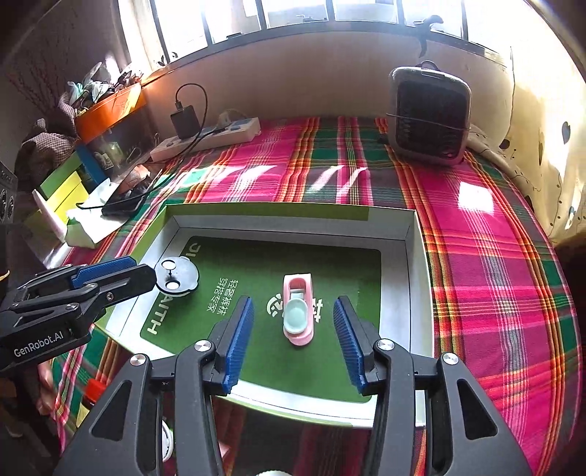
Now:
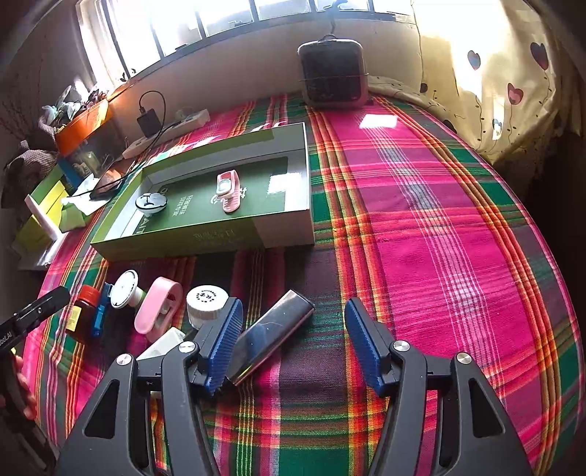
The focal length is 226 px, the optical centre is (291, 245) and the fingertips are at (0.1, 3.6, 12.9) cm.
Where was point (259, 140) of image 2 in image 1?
[346, 216]
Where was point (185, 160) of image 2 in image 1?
[232, 213]
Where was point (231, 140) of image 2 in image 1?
[305, 202]
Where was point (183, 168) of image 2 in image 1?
[227, 222]
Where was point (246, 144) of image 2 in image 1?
[327, 217]
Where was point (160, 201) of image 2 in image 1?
[189, 281]
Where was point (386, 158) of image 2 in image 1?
[490, 277]
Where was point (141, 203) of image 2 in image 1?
[162, 277]
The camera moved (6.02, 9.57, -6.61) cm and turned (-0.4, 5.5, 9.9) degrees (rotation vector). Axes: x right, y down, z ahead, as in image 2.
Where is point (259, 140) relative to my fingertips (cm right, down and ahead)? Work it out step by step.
Same point in image 1: (346, 216)
Lens distortion: too large to triangulate
Estimated depth ≈ 24.5 cm
Right of the camera ≈ -3.8 cm
Down from the camera ≈ -12.5 cm
From the fingertips = (right, down, depth) - fingertips = (-3.8, -12.5, 24.5) - (0.1, 3.6, 12.9) = (-3.9, -16.1, 11.6) cm
Would the fingertips close on that exact spot? no
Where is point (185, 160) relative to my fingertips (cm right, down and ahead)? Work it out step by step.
Same point in image 1: (232, 213)
Lens distortion: too large to triangulate
Estimated depth ≈ 26.4 cm
Right of the camera ≈ -14.2 cm
Down from the camera ≈ -11.4 cm
From the fingertips = (right, down, depth) - fingertips = (-14.2, -11.4, 26.4) - (0.1, 3.6, 12.9) = (-14.3, -15.0, 13.5) cm
Would the fingertips close on that exact spot? no
